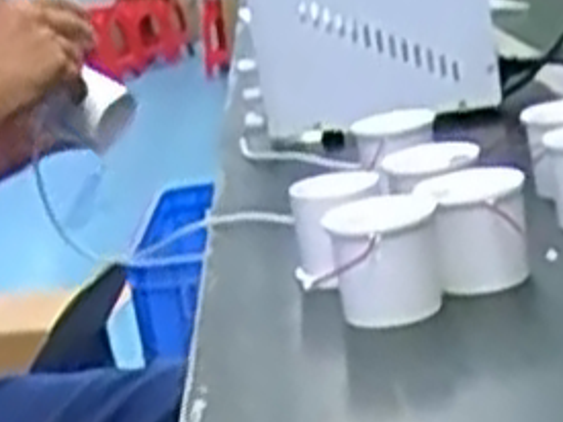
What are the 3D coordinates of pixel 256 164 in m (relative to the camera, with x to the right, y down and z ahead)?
(-0.020, -0.038, 1.123)

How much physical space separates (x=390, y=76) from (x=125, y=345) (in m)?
0.623

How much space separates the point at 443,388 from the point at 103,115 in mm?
460

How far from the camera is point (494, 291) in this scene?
26.93 inches

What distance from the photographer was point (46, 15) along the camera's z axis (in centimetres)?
90.5

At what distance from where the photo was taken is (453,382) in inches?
22.59

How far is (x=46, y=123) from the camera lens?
0.991 meters

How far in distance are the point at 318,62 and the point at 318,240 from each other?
0.464 metres

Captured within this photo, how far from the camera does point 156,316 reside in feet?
5.008

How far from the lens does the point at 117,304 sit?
1612 mm

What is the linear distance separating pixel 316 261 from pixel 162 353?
2.763ft

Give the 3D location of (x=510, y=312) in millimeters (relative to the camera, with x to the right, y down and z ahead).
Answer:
(113, 50, 660)

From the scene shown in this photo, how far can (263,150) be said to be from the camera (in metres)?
1.148

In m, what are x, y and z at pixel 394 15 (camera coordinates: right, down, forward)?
(0.093, -0.161, 1.112)

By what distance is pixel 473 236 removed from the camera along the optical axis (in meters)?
0.681

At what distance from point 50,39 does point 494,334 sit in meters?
0.402

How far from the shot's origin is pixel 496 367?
1.892ft
